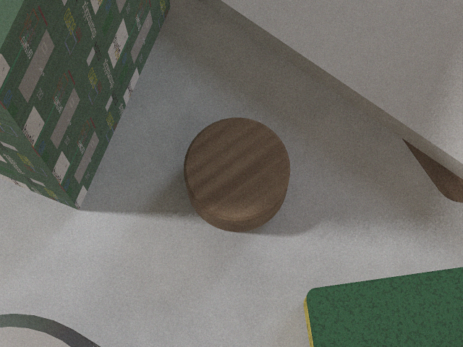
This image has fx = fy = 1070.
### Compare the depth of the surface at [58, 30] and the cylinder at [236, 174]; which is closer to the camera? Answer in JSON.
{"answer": "surface at [58, 30]"}

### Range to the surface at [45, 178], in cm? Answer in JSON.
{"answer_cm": 38.3}

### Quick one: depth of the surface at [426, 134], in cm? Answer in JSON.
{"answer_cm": 41.5}

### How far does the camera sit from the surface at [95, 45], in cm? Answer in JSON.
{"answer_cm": 35.4}

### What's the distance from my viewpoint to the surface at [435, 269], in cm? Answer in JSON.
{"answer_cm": 42.0}

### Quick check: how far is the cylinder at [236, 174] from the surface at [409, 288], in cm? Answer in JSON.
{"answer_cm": 7.7}

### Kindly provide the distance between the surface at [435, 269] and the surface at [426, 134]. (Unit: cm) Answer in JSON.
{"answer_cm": 5.3}

